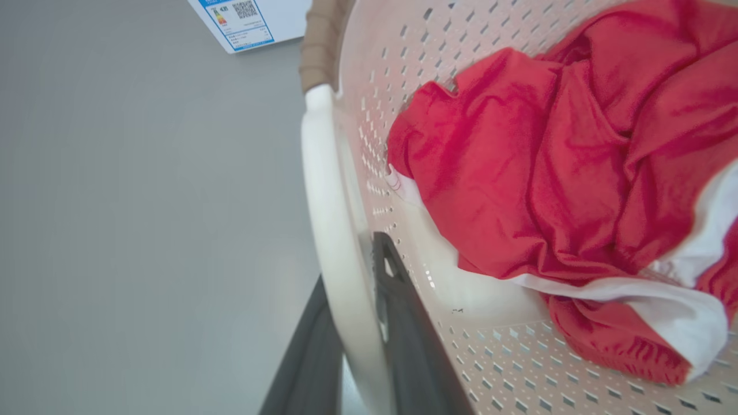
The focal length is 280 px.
Query: More than 110 mm between the camera and point [624, 175]? (Y/N)
Result: Y.
Query: Which lies at the greater depth: point [539, 206] or point [204, 291]?
Result: point [204, 291]
Query: How far apart, point to point, are point [539, 206] and point [624, 175]? I need it in mm.
Result: 52
Query: How far is point [527, 159] from point [208, 261]? I need it in mm.
Result: 282
Query: Find the depth of point [208, 261]. I need it in mm.
Result: 264
Query: Of the two, point [172, 355] and point [628, 285], which one is farther back?
Result: point [172, 355]
Query: how far away is point [527, 159] from the camera in this shot
I need it in mm.
Result: 184
